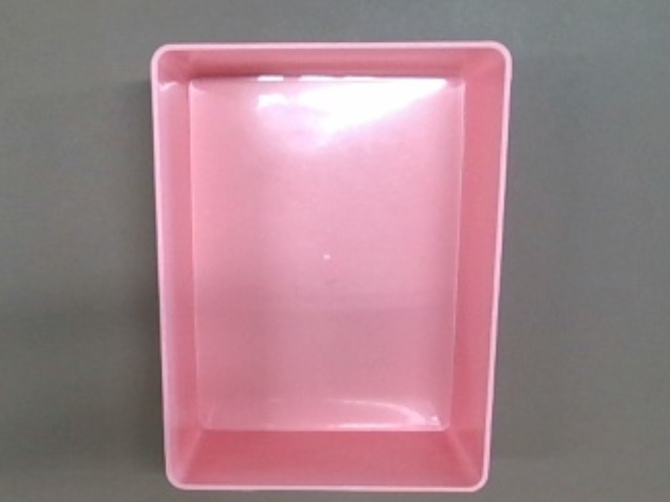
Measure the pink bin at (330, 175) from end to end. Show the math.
True span ≈ 32.4 cm
Endpoints: (330, 45), (330, 488)
Span in the image = 488 − 45 = 443 px
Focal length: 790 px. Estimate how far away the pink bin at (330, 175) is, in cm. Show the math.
Distance = focal length × true span / span in the image = 790 × 32.4 / 443 = 57.8 cm
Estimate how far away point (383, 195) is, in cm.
63.6
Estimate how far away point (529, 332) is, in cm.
65.7
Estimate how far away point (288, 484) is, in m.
0.592
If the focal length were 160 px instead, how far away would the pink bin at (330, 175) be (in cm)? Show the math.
Distance = focal length × true span / span in the image = 160 × 32.4 / 443 = 11.7 cm
